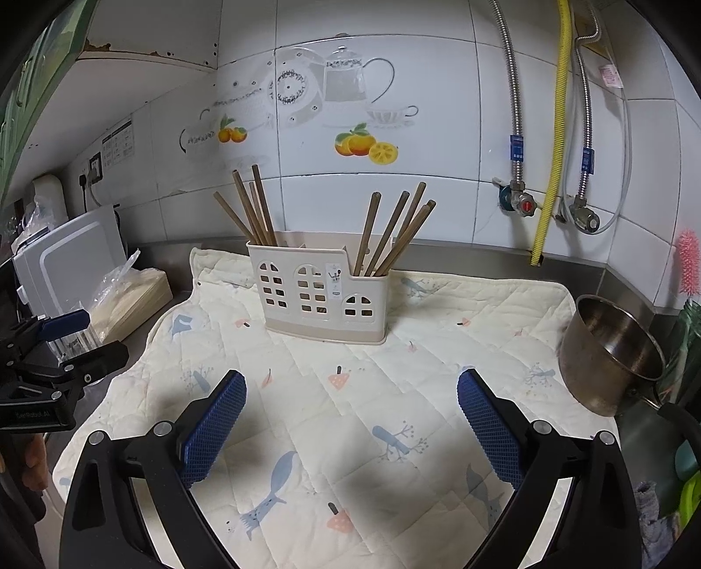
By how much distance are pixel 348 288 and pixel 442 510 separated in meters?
0.27

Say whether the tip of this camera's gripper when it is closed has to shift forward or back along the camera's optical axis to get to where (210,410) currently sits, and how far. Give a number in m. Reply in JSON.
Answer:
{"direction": "back", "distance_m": 0.050}

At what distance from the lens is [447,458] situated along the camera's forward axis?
0.22m

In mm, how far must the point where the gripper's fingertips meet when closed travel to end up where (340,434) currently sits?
163

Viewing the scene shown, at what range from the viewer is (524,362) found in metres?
0.32

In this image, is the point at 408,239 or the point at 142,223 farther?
the point at 142,223

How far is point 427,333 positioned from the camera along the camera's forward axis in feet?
1.30

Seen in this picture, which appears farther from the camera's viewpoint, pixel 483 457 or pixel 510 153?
pixel 510 153

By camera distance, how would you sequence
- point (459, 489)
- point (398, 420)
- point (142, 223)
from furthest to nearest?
point (142, 223), point (398, 420), point (459, 489)

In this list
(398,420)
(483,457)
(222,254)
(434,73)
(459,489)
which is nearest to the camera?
(459,489)

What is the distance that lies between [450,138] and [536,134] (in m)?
0.15

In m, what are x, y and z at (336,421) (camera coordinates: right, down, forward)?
(-0.014, 0.133, 0.267)

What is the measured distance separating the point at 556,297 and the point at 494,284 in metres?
0.13

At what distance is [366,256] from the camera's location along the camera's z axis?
0.38 meters

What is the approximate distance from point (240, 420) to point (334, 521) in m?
0.15

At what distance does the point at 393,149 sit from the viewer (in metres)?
0.37

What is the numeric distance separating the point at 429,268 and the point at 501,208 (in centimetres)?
16.4

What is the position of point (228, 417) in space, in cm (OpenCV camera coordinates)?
(-4.8, 4.7, 9.1)

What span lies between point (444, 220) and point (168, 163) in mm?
573

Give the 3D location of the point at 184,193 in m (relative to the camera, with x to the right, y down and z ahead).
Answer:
(-0.352, -0.221, 0.464)

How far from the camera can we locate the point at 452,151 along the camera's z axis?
0.35 metres

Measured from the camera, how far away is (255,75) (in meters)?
0.33

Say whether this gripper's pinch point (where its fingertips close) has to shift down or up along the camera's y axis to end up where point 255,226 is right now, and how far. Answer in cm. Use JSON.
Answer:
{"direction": "up", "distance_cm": 12.9}

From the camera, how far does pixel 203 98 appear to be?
13.88 inches

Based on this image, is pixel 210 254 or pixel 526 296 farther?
pixel 210 254

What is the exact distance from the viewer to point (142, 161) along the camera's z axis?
1.421 ft

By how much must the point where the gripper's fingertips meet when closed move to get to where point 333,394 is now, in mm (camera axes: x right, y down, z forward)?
(-20, 77, 172)
